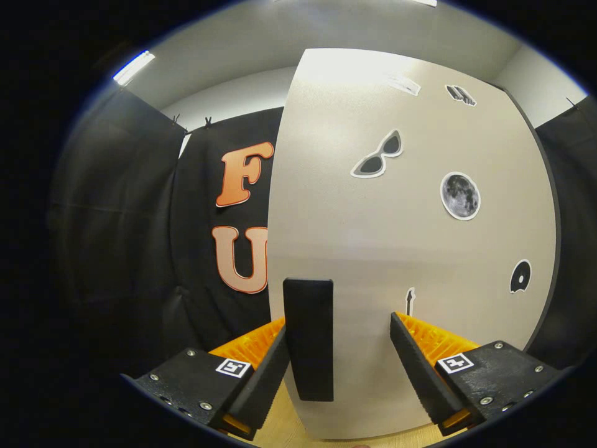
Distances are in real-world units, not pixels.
| the spot at pixel (246,238) to the spot at pixel (245,246) straight line | 3.3 centimeters |
| sensor-to-spot at pixel (209,218) distance | 86.5 centimeters |
| camera-to-spot at pixel (268,149) distance | 82.1 centimeters |
| Euclidean distance the spot at pixel (268,149) to the spot at pixel (232,267) | 58.1 centimeters |
